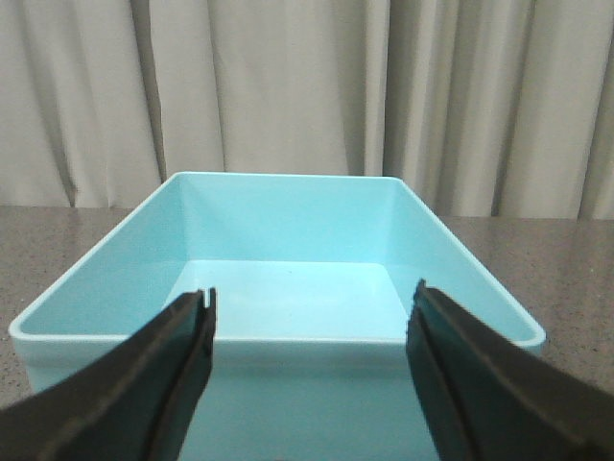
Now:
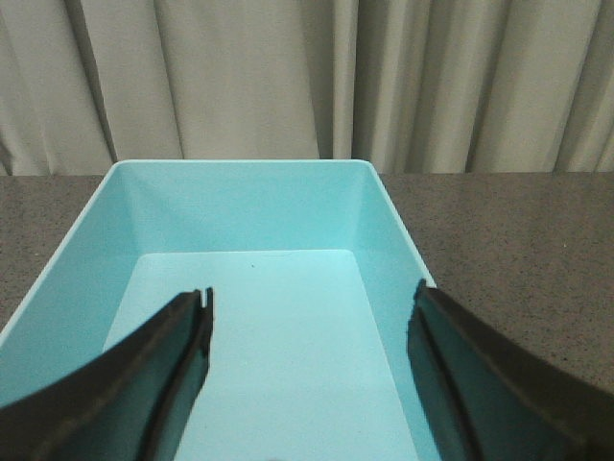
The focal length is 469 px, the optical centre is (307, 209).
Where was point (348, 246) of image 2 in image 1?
[381, 261]
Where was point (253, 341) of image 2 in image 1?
[291, 326]
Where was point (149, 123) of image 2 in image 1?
[199, 160]
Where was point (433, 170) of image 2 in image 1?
[460, 214]
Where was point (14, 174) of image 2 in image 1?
[76, 206]
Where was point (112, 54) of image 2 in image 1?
[174, 98]
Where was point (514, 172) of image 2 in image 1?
[540, 216]
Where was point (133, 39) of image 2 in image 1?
[193, 86]
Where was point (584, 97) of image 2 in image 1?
[602, 146]
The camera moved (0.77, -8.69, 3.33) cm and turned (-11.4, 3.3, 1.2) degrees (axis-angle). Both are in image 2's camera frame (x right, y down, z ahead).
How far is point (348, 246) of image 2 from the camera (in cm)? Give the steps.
In image 1: (381, 261)
Lens distortion: small
Corrected for the turn = (381, 261) rotated by (11.4, -3.3, -1.2) degrees = (353, 166)
Parallax in y = 166 - 246 = -80 px
Pixels from centre = 166 - 209 = -43 px
Depth = (focal length * move down - pixels from centre * move ahead) / parallax = (469 * (-8.69) - (-43) * 3.33) / (-80) = (-4075.61 - (-143.19)) / (-80) = -3932.42 / (-80) = 49.2 cm
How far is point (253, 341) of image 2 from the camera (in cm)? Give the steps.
In image 1: (291, 326)
Lens distortion: small
Corrected for the turn = (291, 326) rotated by (11.4, -3.3, -1.2) degrees = (266, 231)
Parallax in y = 231 - 341 = -110 px
Pixels from centre = 231 - 209 = 22 px
Depth = (focal length * move down - pixels from centre * move ahead) / parallax = (469 * (-8.69) - 22 * 3.33) / (-110) = (-4075.61 - 73.26) / (-110) = -4148.87 / (-110) = 37.7 cm
